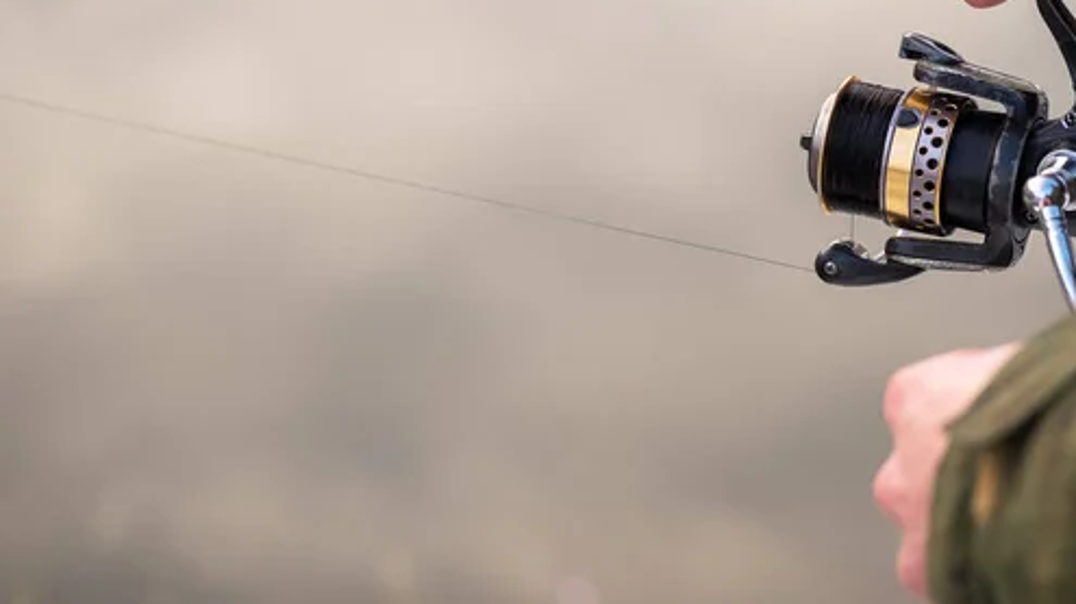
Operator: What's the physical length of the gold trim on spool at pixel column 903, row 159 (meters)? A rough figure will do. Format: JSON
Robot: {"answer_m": 0.04}
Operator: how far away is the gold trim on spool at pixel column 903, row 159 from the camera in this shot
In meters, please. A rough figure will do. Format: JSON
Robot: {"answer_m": 0.64}
